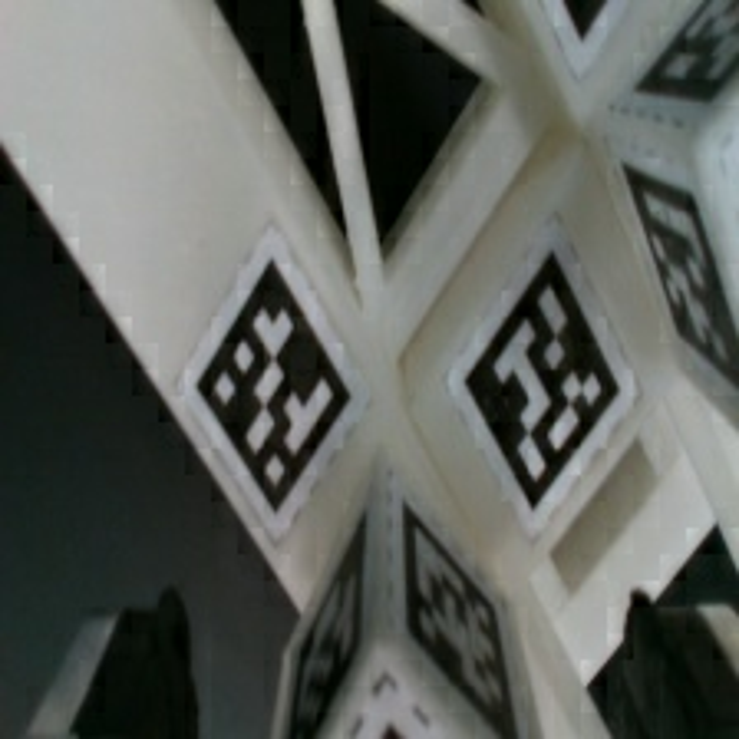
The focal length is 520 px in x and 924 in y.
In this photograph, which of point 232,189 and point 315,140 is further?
point 315,140

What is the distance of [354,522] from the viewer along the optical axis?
9.0cm

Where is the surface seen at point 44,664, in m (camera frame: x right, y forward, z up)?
(-0.141, 0.222, -0.072)

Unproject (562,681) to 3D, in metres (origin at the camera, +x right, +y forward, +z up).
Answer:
(0.044, 0.121, -0.041)

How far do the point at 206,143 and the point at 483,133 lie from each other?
49 millimetres

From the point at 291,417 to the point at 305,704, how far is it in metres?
0.04

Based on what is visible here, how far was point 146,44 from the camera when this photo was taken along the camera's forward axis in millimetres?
85

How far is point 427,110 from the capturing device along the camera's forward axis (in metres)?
0.18

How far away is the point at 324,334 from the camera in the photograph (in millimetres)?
94

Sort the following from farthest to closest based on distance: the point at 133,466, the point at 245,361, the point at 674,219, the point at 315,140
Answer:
1. the point at 133,466
2. the point at 315,140
3. the point at 245,361
4. the point at 674,219

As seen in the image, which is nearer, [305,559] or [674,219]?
[674,219]

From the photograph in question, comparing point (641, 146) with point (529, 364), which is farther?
point (529, 364)

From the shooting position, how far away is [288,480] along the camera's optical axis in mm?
99

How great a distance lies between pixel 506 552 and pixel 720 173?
0.06m

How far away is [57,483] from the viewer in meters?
0.21

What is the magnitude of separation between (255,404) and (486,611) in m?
0.05

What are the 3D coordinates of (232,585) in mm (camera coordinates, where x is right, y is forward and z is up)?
(-59, 215, -52)

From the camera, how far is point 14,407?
0.20 m

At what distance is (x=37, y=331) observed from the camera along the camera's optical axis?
197mm

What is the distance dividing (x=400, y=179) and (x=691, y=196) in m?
0.13

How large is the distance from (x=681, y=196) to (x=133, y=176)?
0.08 m

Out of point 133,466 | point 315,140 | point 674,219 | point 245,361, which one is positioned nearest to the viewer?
point 674,219

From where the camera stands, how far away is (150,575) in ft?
0.70
